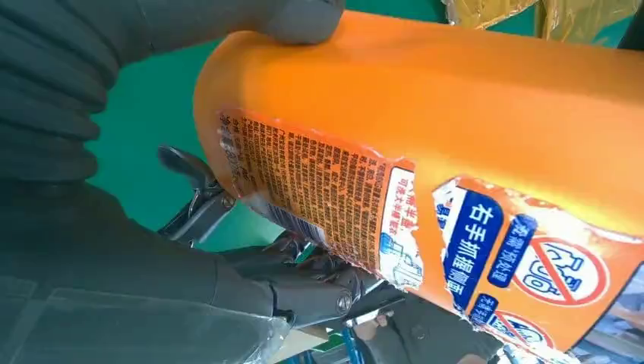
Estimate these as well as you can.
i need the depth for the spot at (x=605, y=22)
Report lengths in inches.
Roughly 14.5in from the viewpoint.

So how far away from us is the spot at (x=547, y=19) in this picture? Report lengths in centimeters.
Somewhere near 35.2cm.

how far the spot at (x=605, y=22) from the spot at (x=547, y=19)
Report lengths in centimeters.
It comes to 7.8cm.

